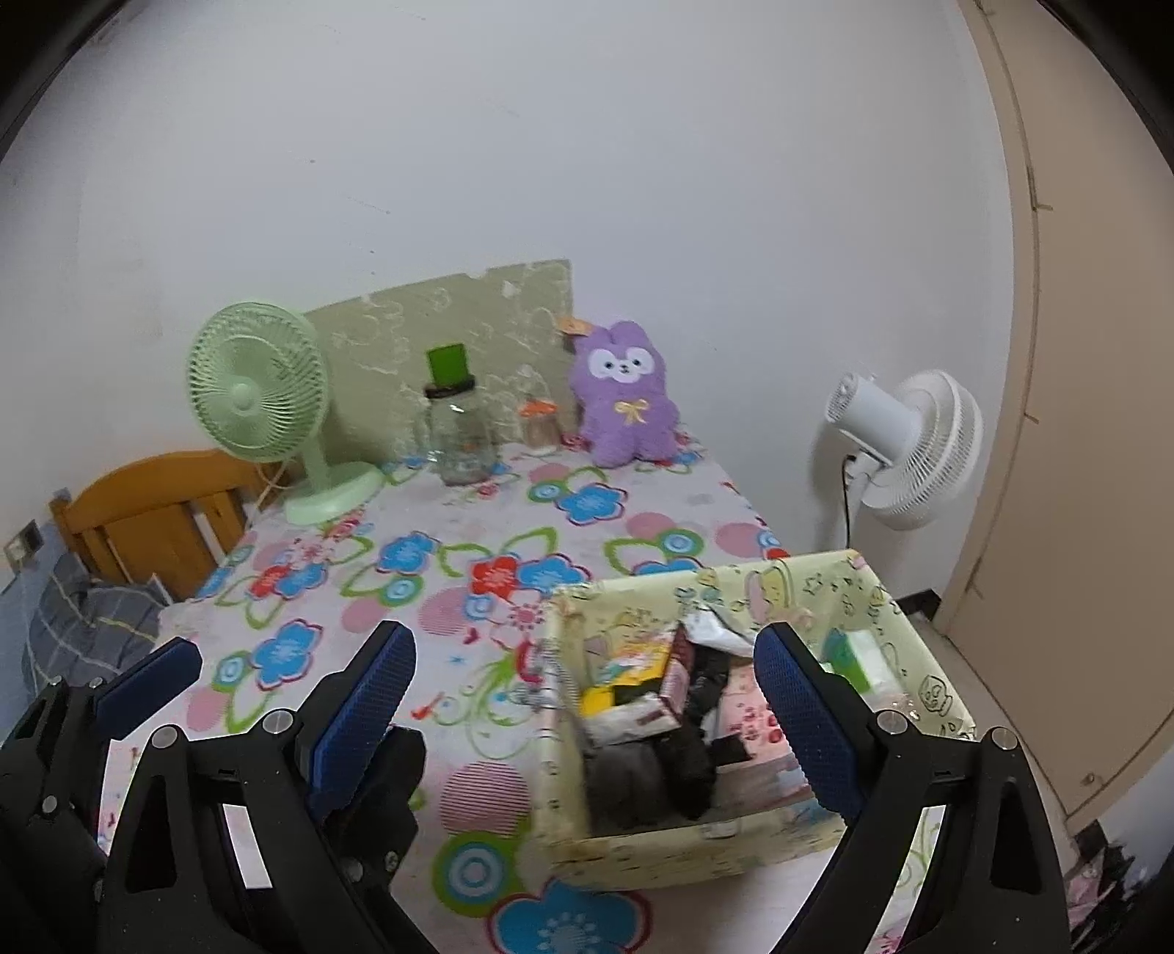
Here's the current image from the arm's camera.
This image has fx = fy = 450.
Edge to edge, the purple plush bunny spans 12.0 cm.
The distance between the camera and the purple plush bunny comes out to 60.0 cm.
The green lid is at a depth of 54.8 cm.
